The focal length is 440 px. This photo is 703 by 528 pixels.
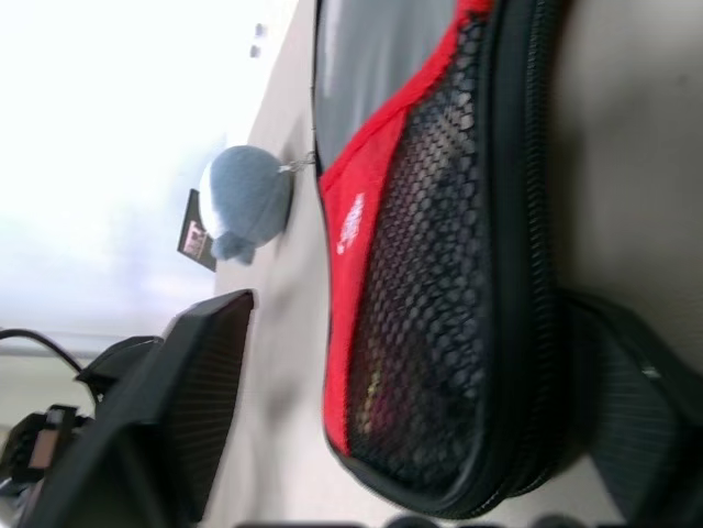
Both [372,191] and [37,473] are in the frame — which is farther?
[37,473]

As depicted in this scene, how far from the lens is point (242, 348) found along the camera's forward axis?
0.312ft

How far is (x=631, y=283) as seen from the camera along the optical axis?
0.086 metres

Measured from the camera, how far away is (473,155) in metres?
0.094

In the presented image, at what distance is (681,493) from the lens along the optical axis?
0.065 meters

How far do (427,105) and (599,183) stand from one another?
44 mm

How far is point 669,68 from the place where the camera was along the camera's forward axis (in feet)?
0.279

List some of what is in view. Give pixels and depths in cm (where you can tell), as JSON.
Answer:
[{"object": "mesh", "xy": [439, 330]}, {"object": "fluffy ball", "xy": [247, 204], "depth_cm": 32.3}]

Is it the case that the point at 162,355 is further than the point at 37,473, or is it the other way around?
the point at 37,473

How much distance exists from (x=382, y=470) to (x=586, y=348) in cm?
5.9

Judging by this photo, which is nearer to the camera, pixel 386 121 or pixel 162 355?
pixel 162 355

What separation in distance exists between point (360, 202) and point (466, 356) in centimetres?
6.9

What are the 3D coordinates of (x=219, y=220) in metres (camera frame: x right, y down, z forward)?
(-0.089, -0.031, 0.315)

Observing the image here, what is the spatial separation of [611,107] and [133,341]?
0.806 feet

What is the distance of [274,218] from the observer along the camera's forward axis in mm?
341

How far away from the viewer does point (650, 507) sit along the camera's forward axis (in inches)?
2.67

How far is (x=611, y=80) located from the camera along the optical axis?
3.71 inches

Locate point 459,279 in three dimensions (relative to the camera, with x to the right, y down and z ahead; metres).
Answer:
(0.025, 0.003, 0.093)
